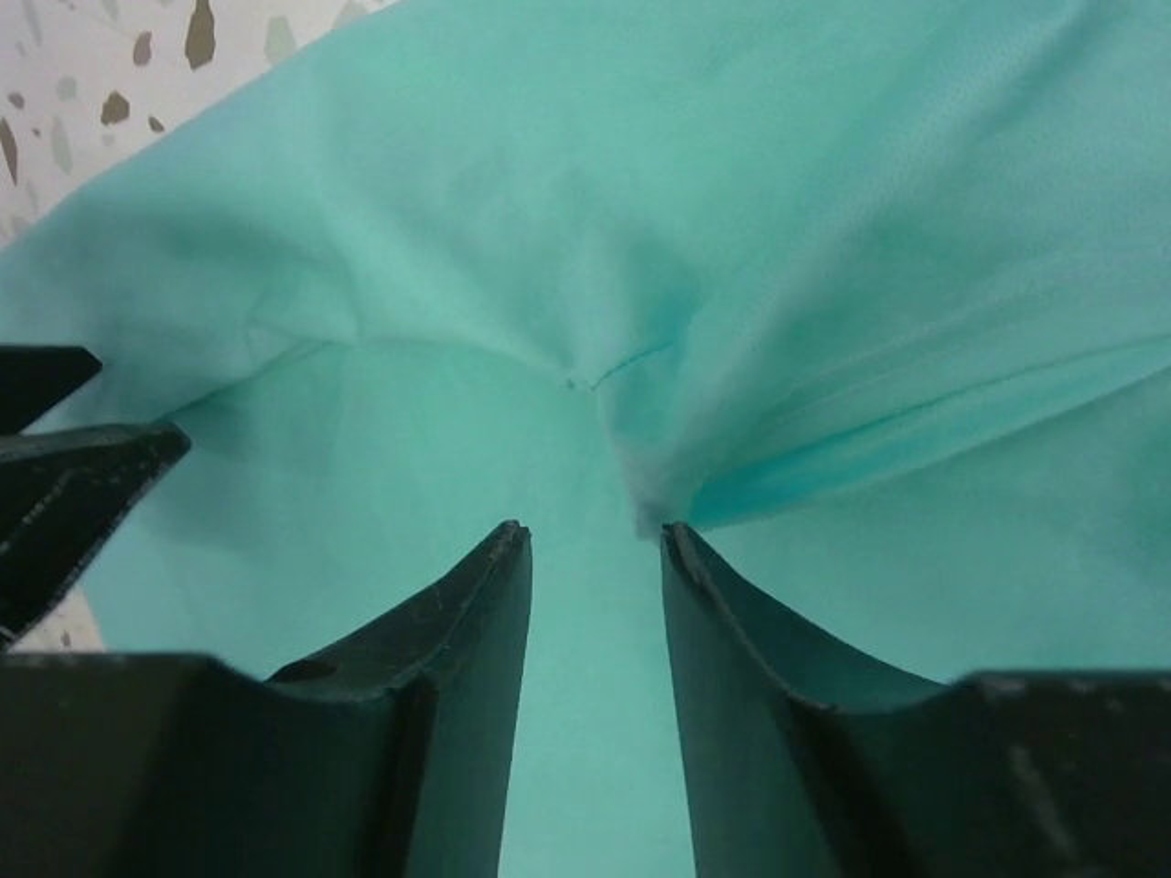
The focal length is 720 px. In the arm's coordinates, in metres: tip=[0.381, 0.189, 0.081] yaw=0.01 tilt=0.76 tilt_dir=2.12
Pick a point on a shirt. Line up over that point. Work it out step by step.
Shirt: at (769, 458)
Spot straight below the gripper: (676, 477)
Gap right in the image ≈ 0.022 m
Gap up in the image ≈ 0.006 m
Image right, in the arm's axes = (cos(yaw), sin(yaw)) = (cos(0.01), sin(0.01)) = (1.000, 0.010)
Image up, in the arm's axes = (-sin(yaw), cos(yaw)) = (-0.010, 1.000)
Move = gap right × image right + gap up × image up = 0.022 × (1.000, 0.010) + 0.006 × (-0.010, 1.000) = (0.022, 0.006) m
New position = tip + move = (0.381, 0.189) + (0.022, 0.006) = (0.403, 0.195) m
Distance to move = √(0.022² + 0.006²) = 0.023 m
Lined up already (within 0.02 m)? 0.023 ≥ 0.02, so no
